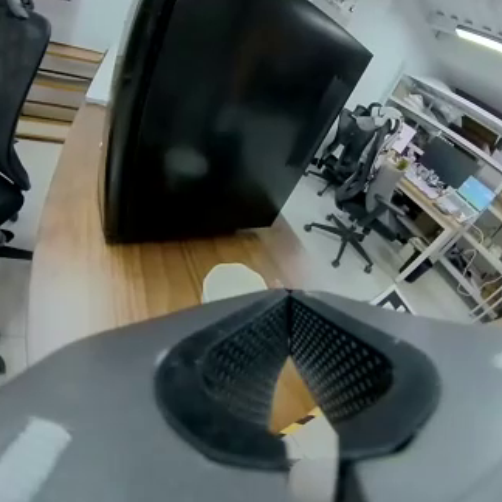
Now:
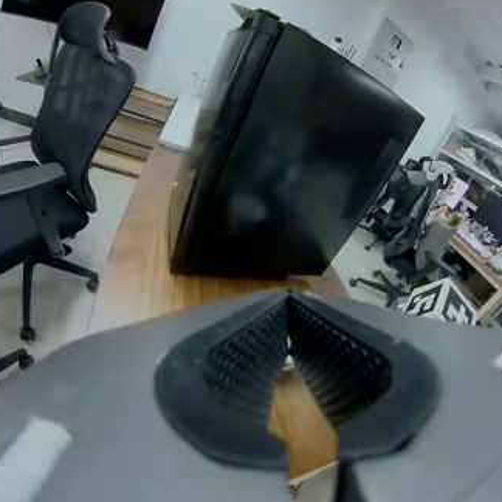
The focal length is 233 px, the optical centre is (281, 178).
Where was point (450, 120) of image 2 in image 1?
[398, 67]
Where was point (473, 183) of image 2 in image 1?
[420, 129]
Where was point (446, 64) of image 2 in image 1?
[398, 11]
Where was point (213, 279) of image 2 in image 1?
[154, 245]
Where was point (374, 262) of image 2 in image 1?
[327, 207]
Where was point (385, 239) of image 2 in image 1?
[336, 184]
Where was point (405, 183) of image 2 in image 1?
[353, 129]
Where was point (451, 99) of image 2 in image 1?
[400, 46]
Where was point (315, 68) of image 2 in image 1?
out of view
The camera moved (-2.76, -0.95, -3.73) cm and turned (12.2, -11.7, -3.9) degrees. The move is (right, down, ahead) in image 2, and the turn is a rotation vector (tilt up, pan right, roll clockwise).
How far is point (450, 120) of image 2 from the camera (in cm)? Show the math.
In image 1: (398, 67)
Lens distortion: too large to triangulate
Estimated depth ≈ 286.2 cm
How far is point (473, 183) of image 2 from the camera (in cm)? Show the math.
In image 1: (420, 129)
Lens distortion: too large to triangulate
Estimated depth ≈ 282.7 cm
